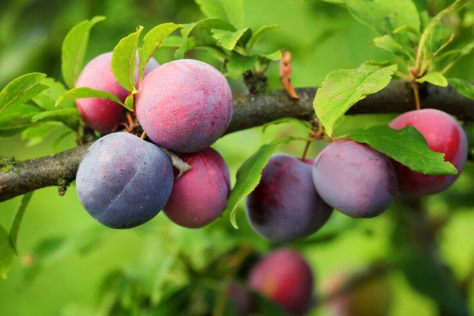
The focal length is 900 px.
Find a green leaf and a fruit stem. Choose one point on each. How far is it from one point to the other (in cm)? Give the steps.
Green leaf: at (404, 148), depth ≈ 40.1 cm
Fruit stem: at (416, 94), depth ≈ 44.5 cm
Difference in the image plane ≈ 3.0 cm
Depth difference = 44.5 - 40.1 = 4.4 cm
Total distance = √(difference in the image plane² + depth difference²) = √(3.0² + 4.4²) = 5.3 cm
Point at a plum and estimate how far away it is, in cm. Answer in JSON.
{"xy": [123, 180], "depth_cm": 38.5}
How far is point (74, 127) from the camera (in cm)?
43.9
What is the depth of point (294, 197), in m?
0.432
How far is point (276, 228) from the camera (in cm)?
43.7
